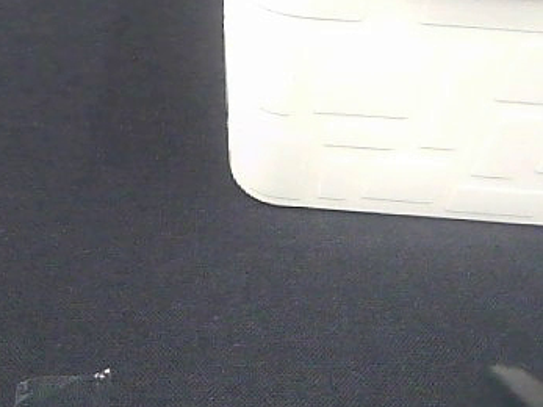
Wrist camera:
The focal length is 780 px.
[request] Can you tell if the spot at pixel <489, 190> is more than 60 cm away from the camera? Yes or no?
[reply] no
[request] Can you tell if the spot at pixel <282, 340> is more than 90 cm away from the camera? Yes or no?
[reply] no
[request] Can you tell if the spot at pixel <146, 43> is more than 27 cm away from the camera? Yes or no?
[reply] yes
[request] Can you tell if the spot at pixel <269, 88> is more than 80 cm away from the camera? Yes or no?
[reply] no
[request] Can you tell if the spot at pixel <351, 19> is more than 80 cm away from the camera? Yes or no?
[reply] no
